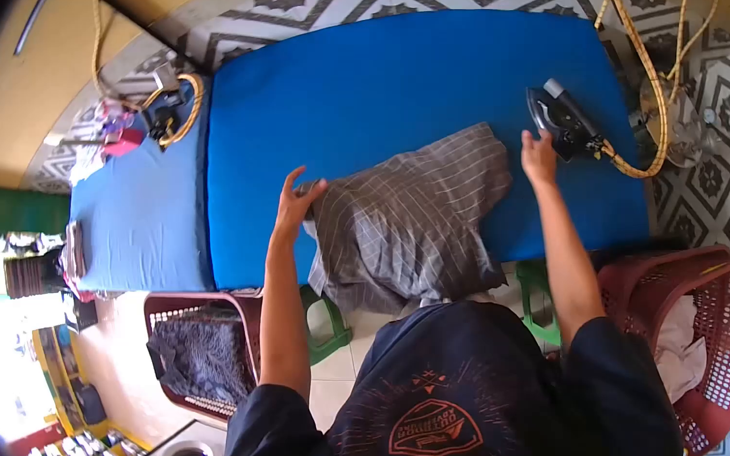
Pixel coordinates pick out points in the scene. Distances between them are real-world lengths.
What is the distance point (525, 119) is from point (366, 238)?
1.737 ft

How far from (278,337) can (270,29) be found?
769 millimetres

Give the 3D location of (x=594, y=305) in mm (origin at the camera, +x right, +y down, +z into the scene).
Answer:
(303, 107, 304)

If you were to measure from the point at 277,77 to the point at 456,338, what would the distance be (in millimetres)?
818

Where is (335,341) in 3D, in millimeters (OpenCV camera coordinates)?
(-133, 466, 1179)

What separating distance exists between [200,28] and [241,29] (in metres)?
0.124

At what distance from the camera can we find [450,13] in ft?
2.183

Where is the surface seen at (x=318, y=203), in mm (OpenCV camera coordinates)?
(-90, -48, 578)

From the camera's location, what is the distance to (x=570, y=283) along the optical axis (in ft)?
1.142

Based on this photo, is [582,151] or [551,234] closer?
[551,234]

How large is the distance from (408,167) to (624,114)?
24.39 inches

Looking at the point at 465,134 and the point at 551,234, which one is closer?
the point at 551,234

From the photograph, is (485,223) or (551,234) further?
(485,223)

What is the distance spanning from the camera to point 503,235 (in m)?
0.604

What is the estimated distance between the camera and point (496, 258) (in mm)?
607

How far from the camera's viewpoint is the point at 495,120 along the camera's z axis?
71.6 centimetres

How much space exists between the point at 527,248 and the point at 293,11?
2.772ft

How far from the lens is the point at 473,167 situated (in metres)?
0.564

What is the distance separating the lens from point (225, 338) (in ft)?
2.370

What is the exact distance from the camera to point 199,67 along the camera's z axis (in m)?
0.743

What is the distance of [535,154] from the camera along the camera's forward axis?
46.5cm
